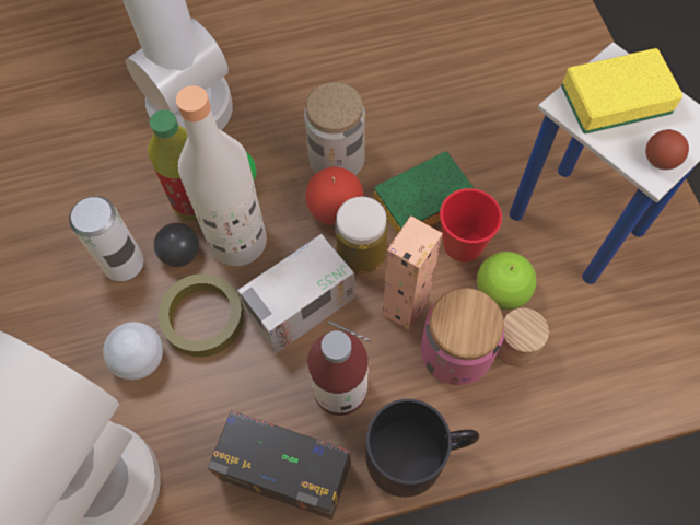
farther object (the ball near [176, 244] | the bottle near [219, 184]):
ball
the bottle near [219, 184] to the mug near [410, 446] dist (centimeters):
37
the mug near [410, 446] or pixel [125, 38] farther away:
pixel [125, 38]
